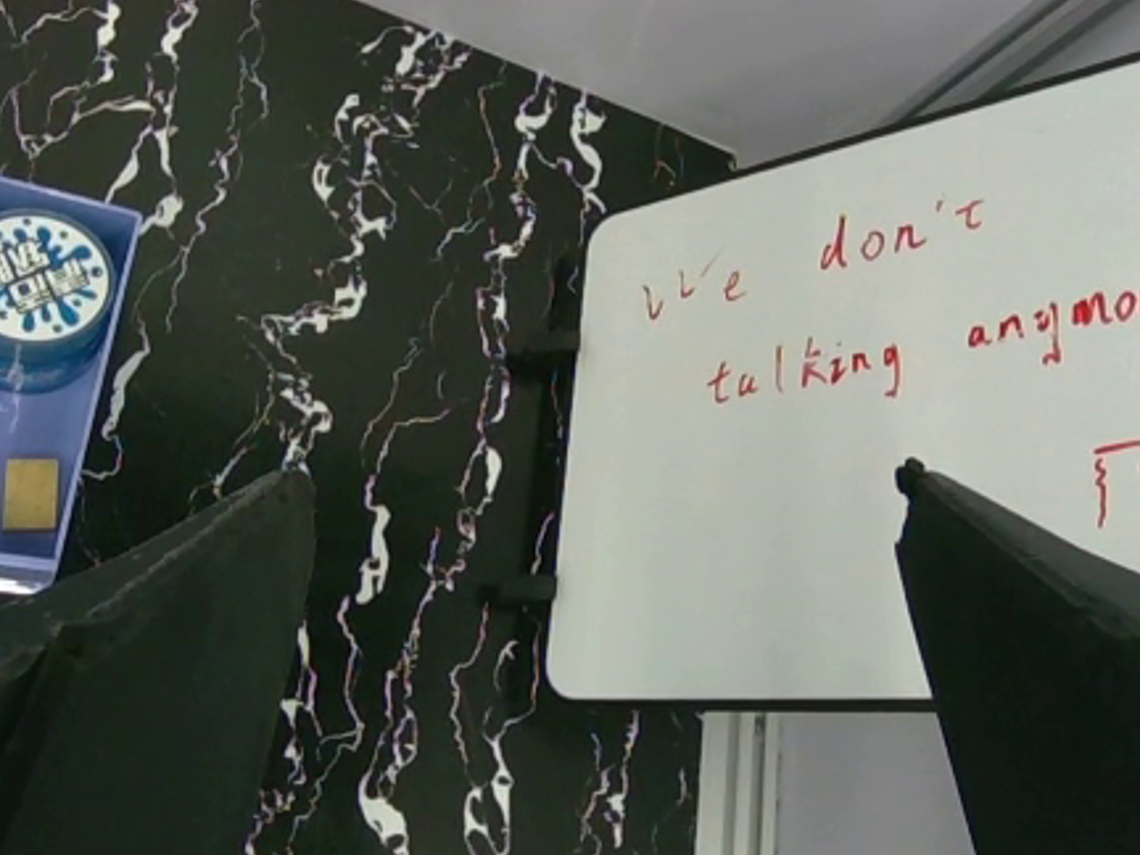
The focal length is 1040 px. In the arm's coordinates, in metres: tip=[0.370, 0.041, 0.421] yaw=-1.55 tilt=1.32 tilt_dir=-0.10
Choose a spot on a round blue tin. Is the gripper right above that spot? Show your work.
Round blue tin: at (32, 281)
Going straight down, the gripper lands at: (226, 723)
Gap right in the image ≈ -0.115 m
Gap up in the image ≈ 0.169 m
Image right, in the arm's axes = (cos(yaw), sin(yaw)) = (cos(-1.55), sin(-1.55)) = (0.021, -1.000)
Image up, in the arm's axes = (-sin(yaw), cos(yaw)) = (1.000, 0.021)
Move = gap right × image right + gap up × image up = -0.115 × (0.021, -1.000) + 0.169 × (1.000, 0.021) = (0.167, 0.119) m
Goal = tip + move = (0.370, 0.041) + (0.167, 0.119) = (0.537, 0.160) m
Length of the move = √(0.167² + 0.119²) = 0.205 m
Lined up (within 0.02 m)? 0.205 ≥ 0.02, so no
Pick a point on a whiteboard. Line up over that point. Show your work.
Whiteboard: at (1136, 294)
Going straight down, the gripper lands at: (226, 723)
Gap right in the image ≈ 0.313 m
Gap up in the image ≈ 0.164 m
Image right, in the arm's axes = (cos(yaw), sin(yaw)) = (cos(-1.55), sin(-1.55)) = (0.021, -1.000)
Image up, in the arm's axes = (-sin(yaw), cos(yaw)) = (1.000, 0.021)
Move = gap right × image right + gap up × image up = 0.313 × (0.021, -1.000) + 0.164 × (1.000, 0.021) = (0.171, -0.310) m
Goal = tip + move = (0.370, 0.041) + (0.171, -0.310) = (0.541, -0.269) m
Length of the move = √(0.171² + (-0.310)²) = 0.354 m
Lined up to begin with (within 0.02 m)? 0.354 ≥ 0.02, so no
